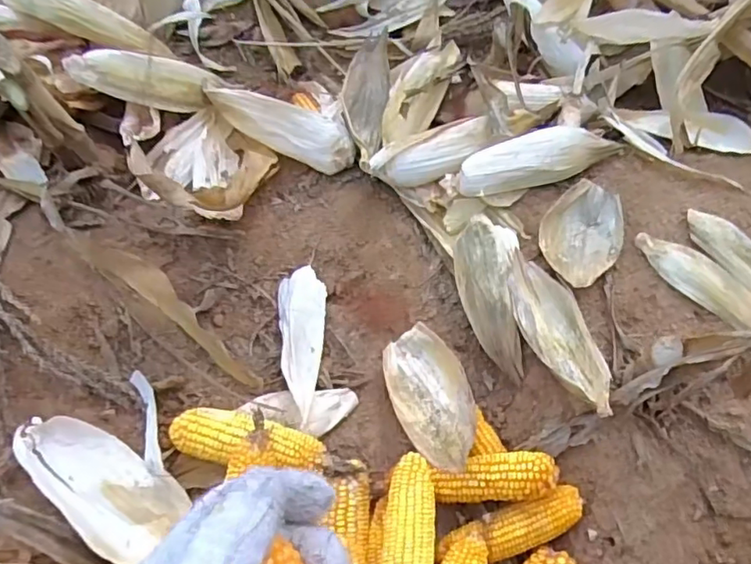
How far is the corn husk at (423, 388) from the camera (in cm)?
65.9
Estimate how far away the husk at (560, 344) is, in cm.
64.6
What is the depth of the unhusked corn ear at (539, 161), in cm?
79.2
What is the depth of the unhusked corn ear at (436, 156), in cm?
79.8
